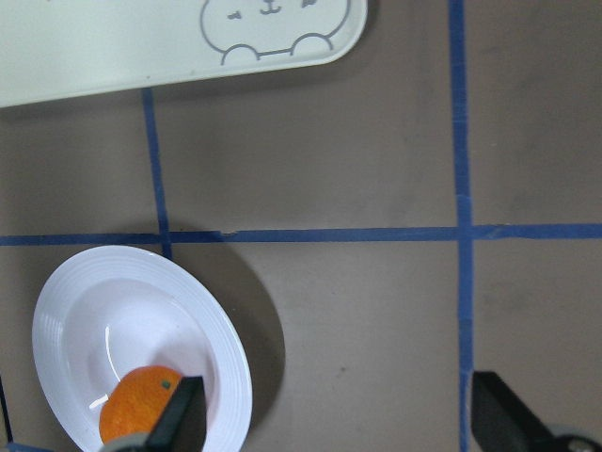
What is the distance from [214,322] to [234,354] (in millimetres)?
29

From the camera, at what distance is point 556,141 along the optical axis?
28.0 centimetres

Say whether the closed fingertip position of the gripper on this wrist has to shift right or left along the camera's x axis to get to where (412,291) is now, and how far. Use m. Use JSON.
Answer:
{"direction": "right", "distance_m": 0.069}

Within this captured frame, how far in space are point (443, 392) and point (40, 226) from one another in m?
0.390

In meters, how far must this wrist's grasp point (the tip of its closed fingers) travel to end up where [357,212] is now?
0.182

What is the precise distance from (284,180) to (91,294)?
0.661 ft

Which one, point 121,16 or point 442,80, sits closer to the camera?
point 442,80

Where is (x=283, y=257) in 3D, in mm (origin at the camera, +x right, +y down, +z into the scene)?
(-15, 25, 350)

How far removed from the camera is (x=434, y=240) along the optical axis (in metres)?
0.314

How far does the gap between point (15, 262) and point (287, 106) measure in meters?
0.325

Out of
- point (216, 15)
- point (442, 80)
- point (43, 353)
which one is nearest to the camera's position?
point (442, 80)

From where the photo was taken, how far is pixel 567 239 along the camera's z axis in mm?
288

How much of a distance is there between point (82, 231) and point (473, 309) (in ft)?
1.131

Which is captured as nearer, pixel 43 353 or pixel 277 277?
pixel 277 277

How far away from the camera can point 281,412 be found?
37.4 centimetres

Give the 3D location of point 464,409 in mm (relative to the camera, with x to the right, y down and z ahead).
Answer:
(121, 137, 327)

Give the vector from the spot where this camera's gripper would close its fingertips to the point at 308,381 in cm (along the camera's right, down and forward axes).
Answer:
(-0.8, 7.1, 20.2)

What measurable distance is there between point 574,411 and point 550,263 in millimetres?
108

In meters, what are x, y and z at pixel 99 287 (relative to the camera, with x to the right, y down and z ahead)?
(-0.177, 0.053, 0.380)

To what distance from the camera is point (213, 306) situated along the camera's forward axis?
0.336m

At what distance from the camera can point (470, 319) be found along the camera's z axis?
31.5 cm

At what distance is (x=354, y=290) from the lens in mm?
337

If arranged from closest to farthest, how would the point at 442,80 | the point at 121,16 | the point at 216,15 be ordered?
the point at 442,80, the point at 216,15, the point at 121,16

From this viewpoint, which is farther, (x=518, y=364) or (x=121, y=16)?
(x=121, y=16)

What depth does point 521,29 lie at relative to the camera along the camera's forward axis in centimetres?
27.5

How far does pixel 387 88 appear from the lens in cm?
30.5

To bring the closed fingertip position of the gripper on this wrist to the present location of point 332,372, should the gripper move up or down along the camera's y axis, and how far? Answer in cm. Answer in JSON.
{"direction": "down", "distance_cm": 6.1}
